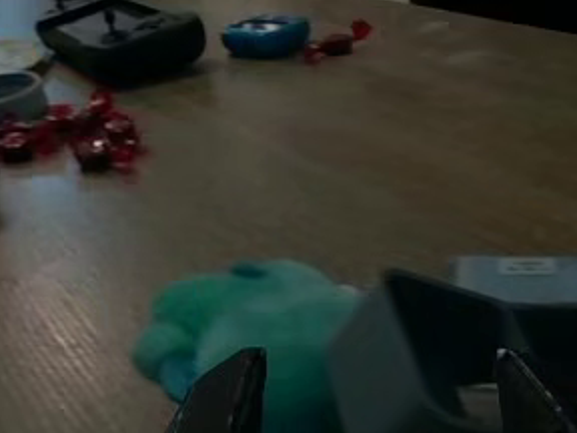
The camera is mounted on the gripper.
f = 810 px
1. Taking the spot at pixel (221, 343) as the reference, how far behind it is the spot at pixel (133, 261) in depth, in mm?
147 mm
2. Estimate the camera's range to the spot at pixel (411, 119). In mm, please.
491 mm
3. Let me know the depth of the spot at pixel (407, 129). In mm, please.
475 mm
4. Give me the depth of the spot at pixel (573, 273). In mm, please.
308 mm
5. Depth to the spot at pixel (217, 121), please. In mm, please.
536 mm
